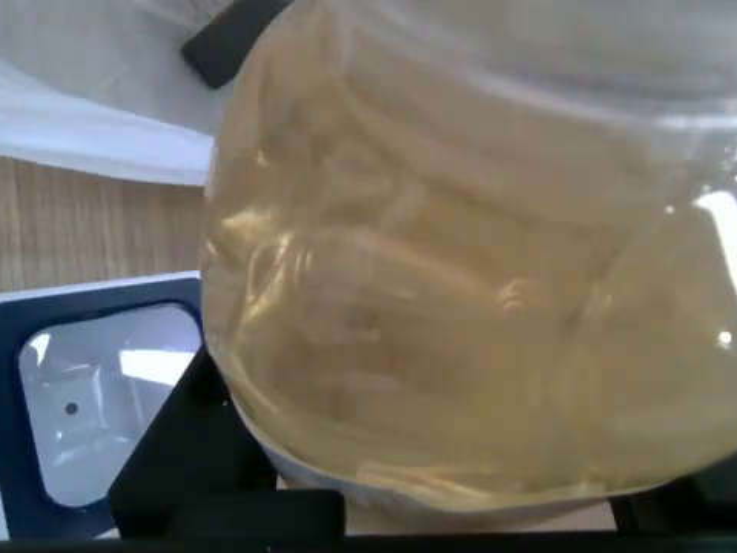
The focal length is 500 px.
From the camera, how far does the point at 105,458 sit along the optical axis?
8.01 inches

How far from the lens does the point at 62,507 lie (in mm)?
191

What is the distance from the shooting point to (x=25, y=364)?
0.190 meters

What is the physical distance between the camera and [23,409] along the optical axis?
0.625 feet
